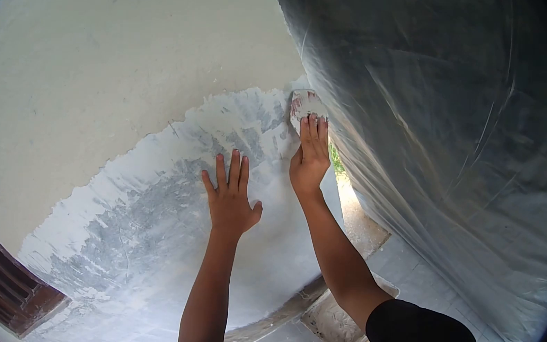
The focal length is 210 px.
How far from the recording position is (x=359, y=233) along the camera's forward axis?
4.669ft

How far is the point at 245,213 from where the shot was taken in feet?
1.338

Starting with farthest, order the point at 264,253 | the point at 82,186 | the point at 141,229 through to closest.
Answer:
the point at 264,253 → the point at 141,229 → the point at 82,186

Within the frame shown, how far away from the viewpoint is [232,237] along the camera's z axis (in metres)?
0.365

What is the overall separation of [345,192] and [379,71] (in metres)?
1.496

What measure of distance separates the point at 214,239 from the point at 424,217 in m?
0.762

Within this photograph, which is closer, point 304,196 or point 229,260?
point 229,260

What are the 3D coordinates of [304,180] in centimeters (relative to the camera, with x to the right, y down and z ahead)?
(5.7, 1.7, 39.0)

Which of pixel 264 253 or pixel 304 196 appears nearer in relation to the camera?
pixel 304 196

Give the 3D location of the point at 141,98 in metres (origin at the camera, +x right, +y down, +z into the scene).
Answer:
(-0.207, -0.116, 0.275)

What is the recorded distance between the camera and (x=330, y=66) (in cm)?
47.8

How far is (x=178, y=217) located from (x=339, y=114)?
548 millimetres

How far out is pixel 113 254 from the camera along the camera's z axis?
0.353m

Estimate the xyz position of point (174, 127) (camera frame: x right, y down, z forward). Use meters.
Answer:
(-0.165, -0.073, 0.325)

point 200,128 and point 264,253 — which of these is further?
point 264,253

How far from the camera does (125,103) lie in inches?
10.35

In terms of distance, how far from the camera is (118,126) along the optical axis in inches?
10.71

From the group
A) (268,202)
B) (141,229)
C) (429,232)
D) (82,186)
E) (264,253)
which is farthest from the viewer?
(429,232)

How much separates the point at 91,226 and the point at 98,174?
0.127 meters

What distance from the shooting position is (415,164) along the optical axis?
0.508 metres

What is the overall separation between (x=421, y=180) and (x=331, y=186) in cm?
29.4

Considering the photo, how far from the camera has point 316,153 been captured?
380 mm

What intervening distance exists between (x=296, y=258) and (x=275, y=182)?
362mm
